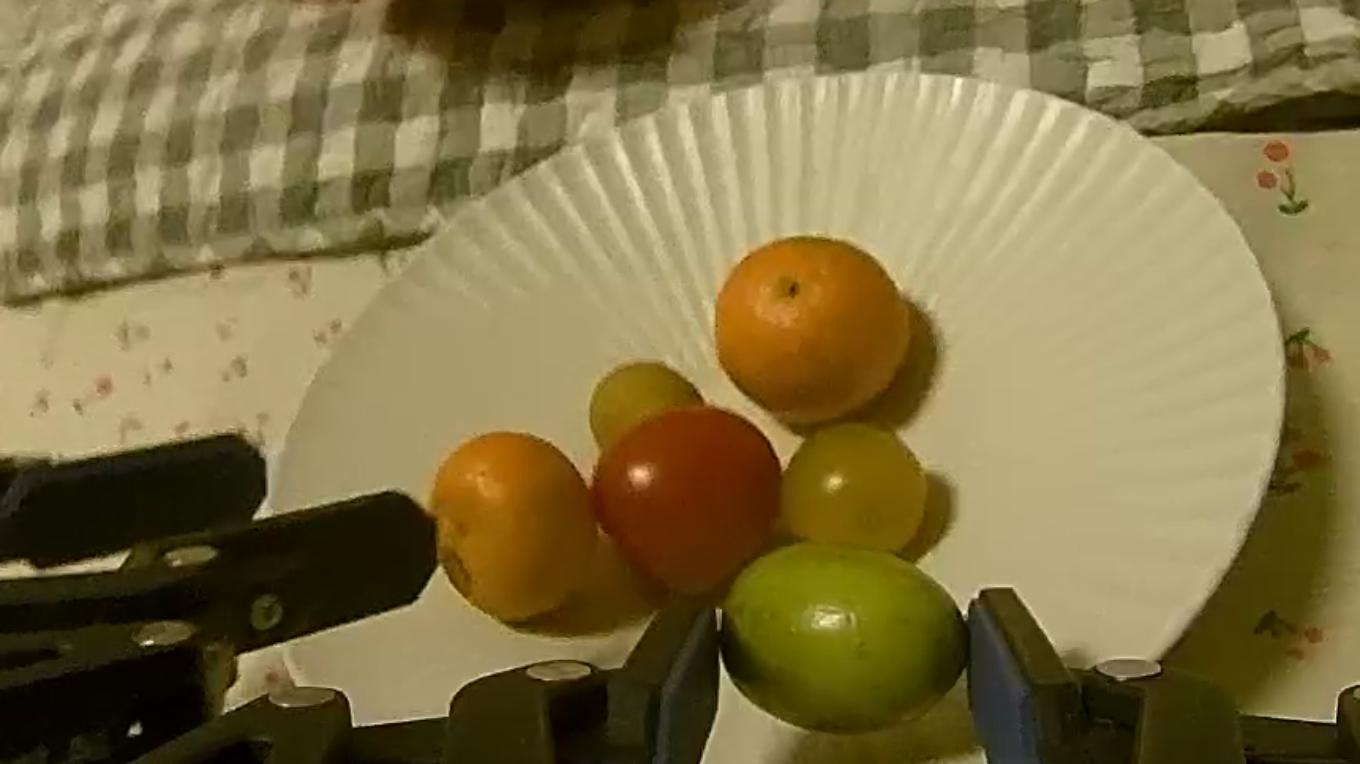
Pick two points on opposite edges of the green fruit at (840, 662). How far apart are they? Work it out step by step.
Actual span ≈ 2.2 cm
Edges: (835, 731), (850, 548)
Apparent span = √((850 - 835)² + (731 - 548)²) = 184 px
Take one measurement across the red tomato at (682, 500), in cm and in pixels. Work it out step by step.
Actual span ≈ 3.6 cm
Edges: (625, 555), (758, 430)
Apparent span = √((758 - 625)² + (555 - 430)²) = 183 px
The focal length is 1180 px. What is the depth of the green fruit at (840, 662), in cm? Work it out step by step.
Distance = focal length × actual span / apparent span = 1180 × 2.2 / 184 = 14.1 cm
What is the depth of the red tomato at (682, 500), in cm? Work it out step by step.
Distance = focal length × actual span / apparent span = 1180 × 3.6 / 183 = 23.2 cm
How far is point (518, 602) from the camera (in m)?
0.21
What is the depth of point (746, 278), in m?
0.26
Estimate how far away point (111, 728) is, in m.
0.11
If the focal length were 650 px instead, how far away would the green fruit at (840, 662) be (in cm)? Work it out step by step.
Distance = focal length × actual span / apparent span = 650 × 2.2 / 184 = 7.8 cm
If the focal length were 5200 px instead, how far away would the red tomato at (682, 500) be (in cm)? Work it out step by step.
Distance = focal length × actual span / apparent span = 5200 × 3.6 / 183 = 102.3 cm
